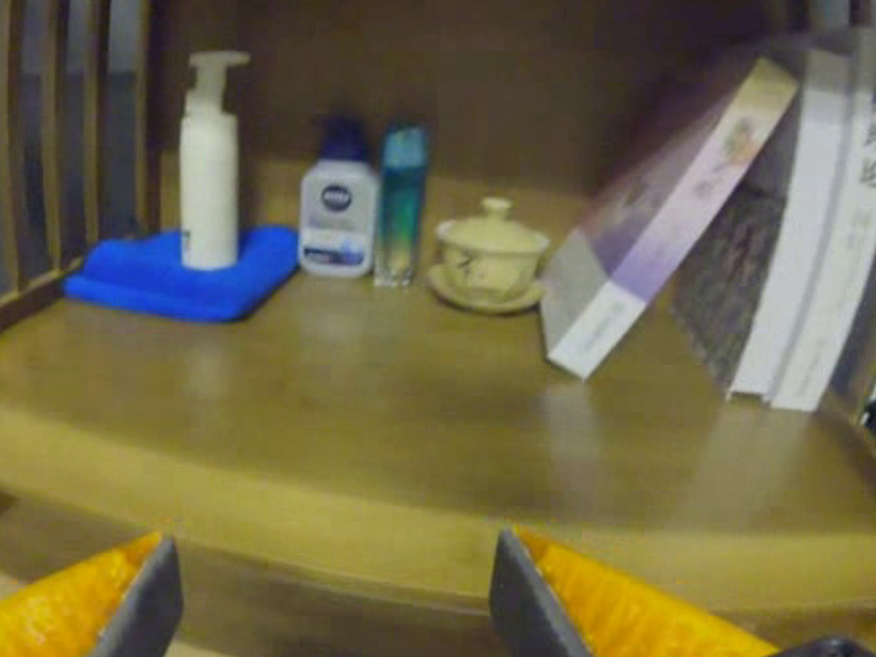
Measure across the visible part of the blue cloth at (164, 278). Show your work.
Real size ≈ 16.9 cm
Opposite edges: (65, 285), (292, 270)
Size in the image = √((292 − 65)² + (285 − 270)²) = 227 px
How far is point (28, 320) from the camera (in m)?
0.386
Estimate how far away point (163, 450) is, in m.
0.270
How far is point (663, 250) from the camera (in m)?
0.319
